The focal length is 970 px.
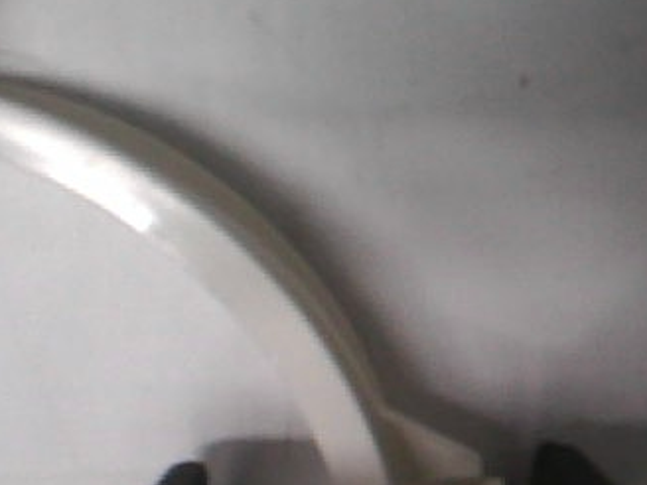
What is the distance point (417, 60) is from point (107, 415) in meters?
0.06

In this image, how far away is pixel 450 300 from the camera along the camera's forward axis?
0.12 metres

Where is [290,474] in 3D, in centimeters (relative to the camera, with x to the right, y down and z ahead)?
(-0.4, 3.1, 13.0)

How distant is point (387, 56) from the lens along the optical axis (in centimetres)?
12.1

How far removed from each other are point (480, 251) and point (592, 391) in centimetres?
2.4

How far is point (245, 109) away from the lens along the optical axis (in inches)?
4.86

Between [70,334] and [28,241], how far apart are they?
0.043 feet

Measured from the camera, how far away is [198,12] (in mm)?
122

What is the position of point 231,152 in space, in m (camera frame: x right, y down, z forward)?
(-0.012, -0.011, 0.124)

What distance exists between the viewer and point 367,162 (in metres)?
0.12

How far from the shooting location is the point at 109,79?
0.407ft

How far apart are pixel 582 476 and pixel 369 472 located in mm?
24

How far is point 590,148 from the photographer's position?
121 mm

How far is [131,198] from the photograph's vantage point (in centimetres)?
10.5

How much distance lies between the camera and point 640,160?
121mm

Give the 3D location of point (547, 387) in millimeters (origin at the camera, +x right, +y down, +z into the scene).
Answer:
(29, 19, 126)

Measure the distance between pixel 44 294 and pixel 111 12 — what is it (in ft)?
0.12
